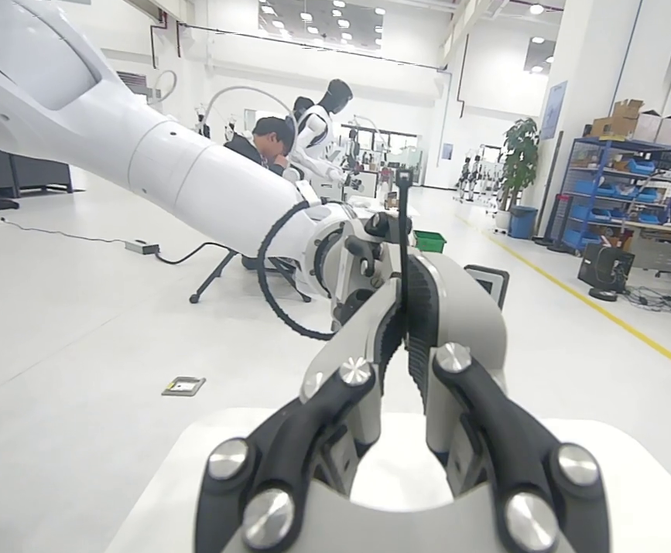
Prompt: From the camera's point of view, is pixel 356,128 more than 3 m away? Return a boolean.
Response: true

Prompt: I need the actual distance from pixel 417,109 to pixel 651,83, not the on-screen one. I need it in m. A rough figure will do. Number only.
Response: 3.8

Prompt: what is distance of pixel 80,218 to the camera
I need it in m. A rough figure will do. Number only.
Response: 3.9

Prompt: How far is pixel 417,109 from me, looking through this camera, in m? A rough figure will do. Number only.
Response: 6.5

